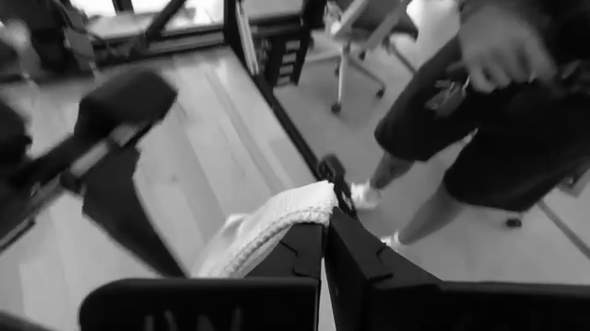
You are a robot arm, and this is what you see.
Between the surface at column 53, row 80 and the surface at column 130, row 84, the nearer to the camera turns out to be the surface at column 130, row 84.
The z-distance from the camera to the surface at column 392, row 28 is 1514 mm.
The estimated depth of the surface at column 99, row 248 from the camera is 447 mm.
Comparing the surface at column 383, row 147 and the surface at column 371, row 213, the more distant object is the surface at column 371, row 213.
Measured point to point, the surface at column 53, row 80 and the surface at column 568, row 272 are 2165 mm apart.
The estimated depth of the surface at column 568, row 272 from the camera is 1481 mm.
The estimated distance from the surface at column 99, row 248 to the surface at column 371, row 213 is 1234 mm.
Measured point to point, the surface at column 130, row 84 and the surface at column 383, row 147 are 940 mm apart.
